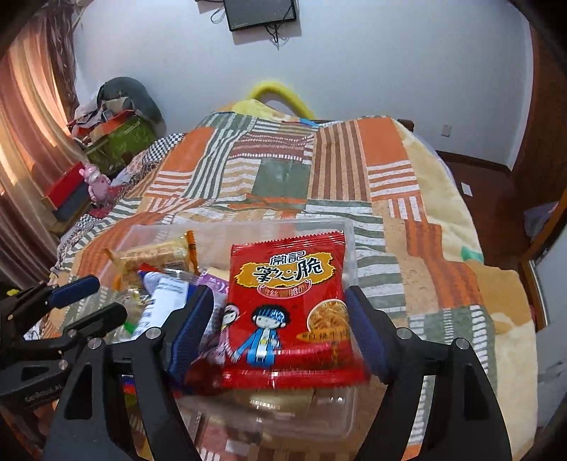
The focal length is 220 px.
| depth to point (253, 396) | 0.11 m |
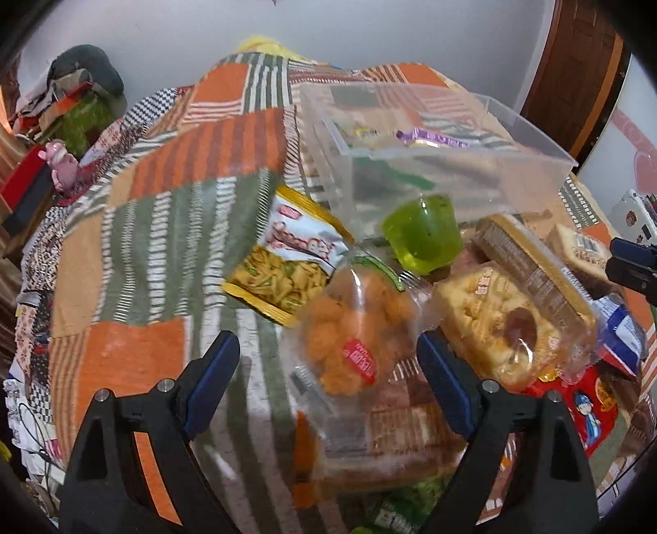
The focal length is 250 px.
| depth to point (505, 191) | 0.16 m |
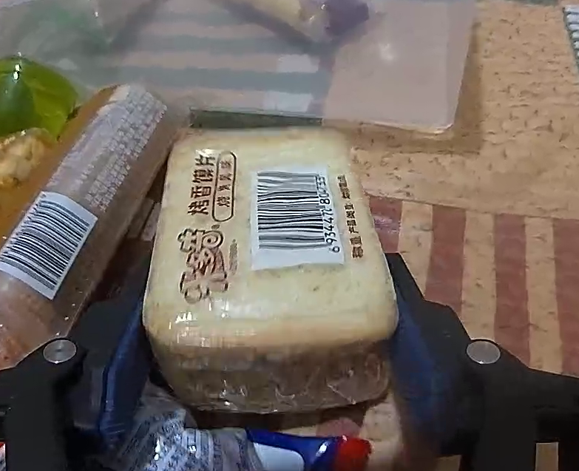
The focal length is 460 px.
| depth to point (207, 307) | 0.09 m |
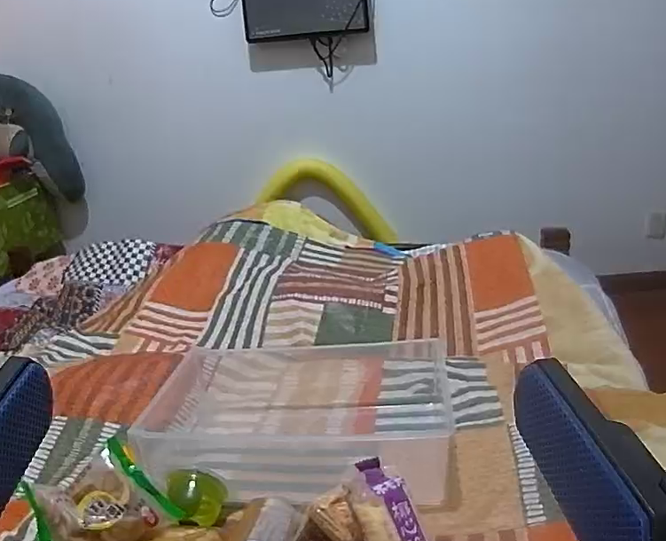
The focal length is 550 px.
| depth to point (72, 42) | 1.70 m |
